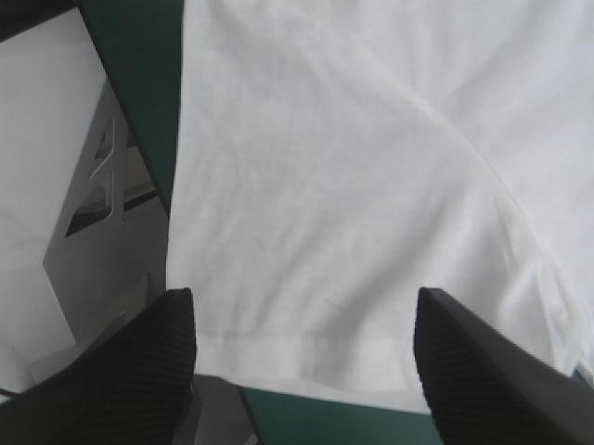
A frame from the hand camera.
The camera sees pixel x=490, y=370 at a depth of 8 cm.
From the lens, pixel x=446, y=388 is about 10 cm away.
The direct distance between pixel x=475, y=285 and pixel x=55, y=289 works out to 34 cm.
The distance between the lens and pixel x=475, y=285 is 22 cm.
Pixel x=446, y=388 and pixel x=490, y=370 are 2 cm apart.
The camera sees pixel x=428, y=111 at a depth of 22 cm.
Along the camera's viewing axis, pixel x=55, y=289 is 40 cm out.
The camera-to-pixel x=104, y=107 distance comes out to 33 cm.
